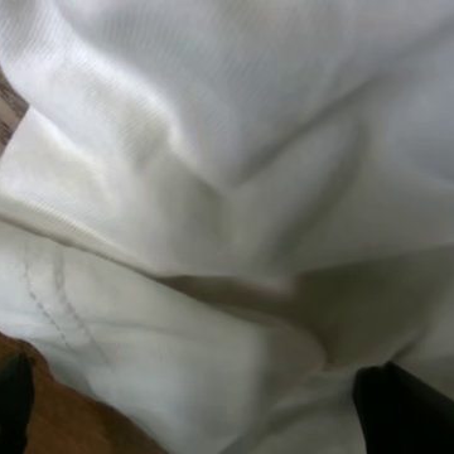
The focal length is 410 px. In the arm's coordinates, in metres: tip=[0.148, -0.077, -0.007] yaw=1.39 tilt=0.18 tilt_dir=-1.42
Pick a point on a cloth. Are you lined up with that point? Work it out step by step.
Cloth: at (281, 207)
Where the gripper would land: (194, 372)
Error right in the image ~ 0.016 m
Error up in the image ~ 0.042 m
Image right, in the arm's axes = (cos(yaw), sin(yaw)) = (cos(1.39), sin(1.39)) = (0.180, 0.984)
Image up, in the arm's axes = (-sin(yaw), cos(yaw)) = (-0.984, 0.180)
Move = error right * image right + error up * image up = 0.016 * (0.180, 0.984) + 0.042 * (-0.984, 0.180) = (-0.038, 0.023) m
Goal = tip + move = (0.148, -0.077) + (-0.038, 0.023) = (0.110, -0.054) m
Distance to move = sqrt((-0.038)**2 + 0.023**2) = 0.044 m
Lined up (within 0.02 m)? 0.044 >= 0.02, so no
